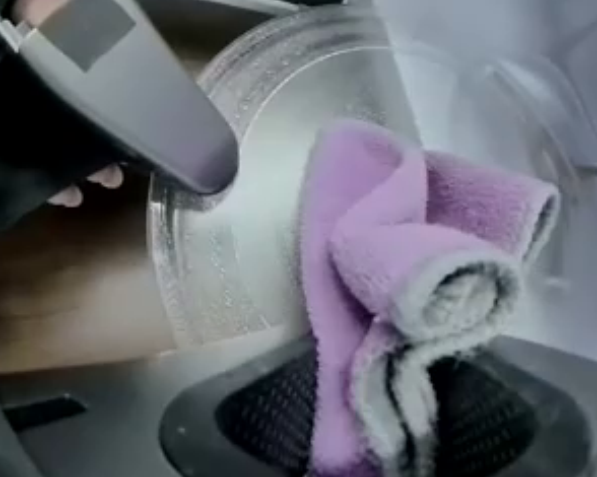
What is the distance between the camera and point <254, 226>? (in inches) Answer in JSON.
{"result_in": 5.8}
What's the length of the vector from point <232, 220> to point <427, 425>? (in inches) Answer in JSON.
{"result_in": 4.5}
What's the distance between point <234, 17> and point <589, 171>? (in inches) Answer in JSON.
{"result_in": 13.0}
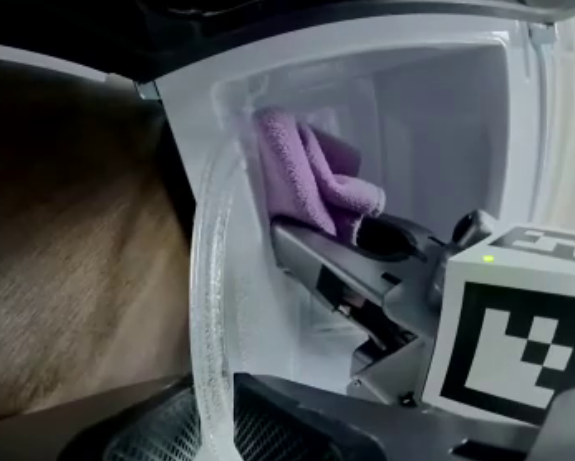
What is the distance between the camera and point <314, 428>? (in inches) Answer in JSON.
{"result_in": 2.4}
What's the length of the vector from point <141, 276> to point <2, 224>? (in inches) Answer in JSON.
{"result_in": 3.0}
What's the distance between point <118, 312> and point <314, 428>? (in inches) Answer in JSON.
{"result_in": 3.7}
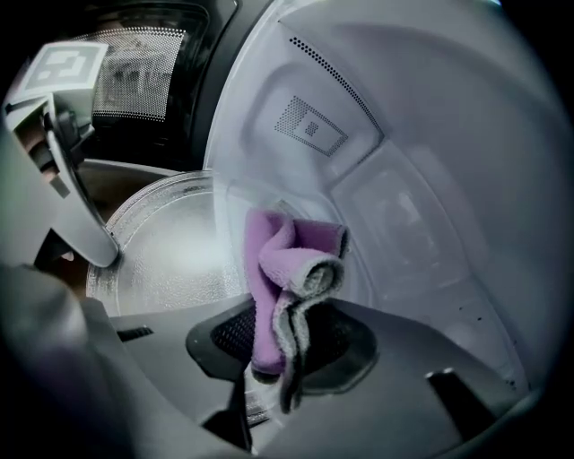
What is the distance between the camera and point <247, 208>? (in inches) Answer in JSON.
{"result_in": 6.3}
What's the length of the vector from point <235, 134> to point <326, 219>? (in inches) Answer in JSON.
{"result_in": 8.1}
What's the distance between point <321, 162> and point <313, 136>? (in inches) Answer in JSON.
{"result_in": 2.5}
